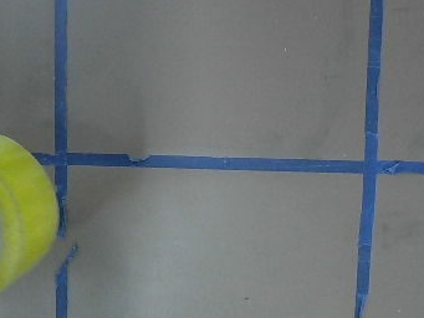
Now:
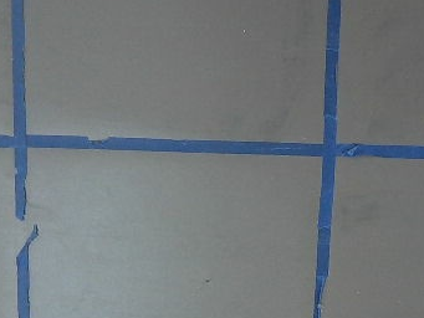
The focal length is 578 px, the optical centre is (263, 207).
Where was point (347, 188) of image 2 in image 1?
[388, 205]
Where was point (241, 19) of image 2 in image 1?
[282, 37]
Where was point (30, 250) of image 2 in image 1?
[69, 268]
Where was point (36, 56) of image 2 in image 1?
[78, 75]
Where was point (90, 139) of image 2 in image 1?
[130, 157]
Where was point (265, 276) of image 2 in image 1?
[304, 294]
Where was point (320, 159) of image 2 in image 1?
[360, 176]
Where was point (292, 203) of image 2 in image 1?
[332, 220]
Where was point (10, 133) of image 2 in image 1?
[51, 151]
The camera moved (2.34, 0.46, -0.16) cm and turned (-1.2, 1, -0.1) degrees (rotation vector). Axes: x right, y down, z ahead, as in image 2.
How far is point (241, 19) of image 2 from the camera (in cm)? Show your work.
In image 1: (282, 37)
Lens distortion: small
Without the rotation = (282, 37) rotated by (1.2, -1, 0.1) degrees = (272, 24)
Disparity in x = 272 − 241 = 31 px
Pixels from centre = 272 − 263 = 9 px
Depth = (focal length × move right − pixels from centre × move ahead) ÷ disparity = (578 × 2.34 − 9 × (-0.16)) ÷ 31 = (1352.52 − (-1.44)) ÷ 31 = 1353.96 ÷ 31 = 43.7 cm
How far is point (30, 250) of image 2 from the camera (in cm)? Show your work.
In image 1: (69, 268)
Lens distortion: small
Without the rotation = (69, 268) rotated by (1.2, -1, 0.1) degrees = (58, 256)
Disparity in x = 58 − 30 = 28 px
Pixels from centre = 58 − 263 = -205 px
Depth = (focal length × move right − pixels from centre × move ahead) ÷ disparity = (578 × 2.34 − (-205) × (-0.16)) ÷ 28 = (1352.52 − 32.8) ÷ 28 = 1319.72 ÷ 28 = 47.1 cm
